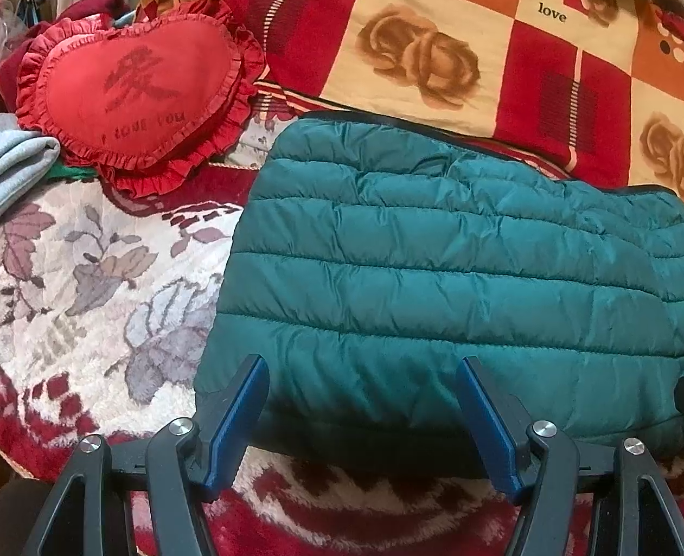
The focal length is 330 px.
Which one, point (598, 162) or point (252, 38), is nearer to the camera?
point (598, 162)

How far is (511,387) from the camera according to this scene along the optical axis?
13.2 centimetres

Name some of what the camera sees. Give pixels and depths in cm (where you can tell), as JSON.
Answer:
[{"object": "teal quilted puffer jacket", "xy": [474, 295], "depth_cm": 15.6}, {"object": "fleecy red-and-cream floral bedspread", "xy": [67, 279]}, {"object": "red frilled heart-shaped cushion", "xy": [138, 84], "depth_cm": 38.2}]

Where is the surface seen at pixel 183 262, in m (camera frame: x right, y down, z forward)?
(-0.170, -0.016, 0.331)

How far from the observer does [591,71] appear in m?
0.39

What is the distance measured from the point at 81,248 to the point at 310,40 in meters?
0.47

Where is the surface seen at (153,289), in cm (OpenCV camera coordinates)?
(-18.8, 1.1, 29.7)

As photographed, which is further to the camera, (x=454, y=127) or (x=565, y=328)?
(x=454, y=127)

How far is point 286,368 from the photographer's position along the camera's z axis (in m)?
0.15

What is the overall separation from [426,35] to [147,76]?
44.7 centimetres

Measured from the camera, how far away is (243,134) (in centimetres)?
50.5

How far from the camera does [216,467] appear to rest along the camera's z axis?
6.6cm

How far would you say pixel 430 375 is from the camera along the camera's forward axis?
141mm

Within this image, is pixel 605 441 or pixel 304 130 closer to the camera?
pixel 605 441

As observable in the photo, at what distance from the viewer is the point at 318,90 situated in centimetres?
46.7

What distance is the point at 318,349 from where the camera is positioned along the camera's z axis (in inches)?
6.16

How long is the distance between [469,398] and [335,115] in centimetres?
23.3

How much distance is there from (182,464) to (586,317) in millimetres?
184
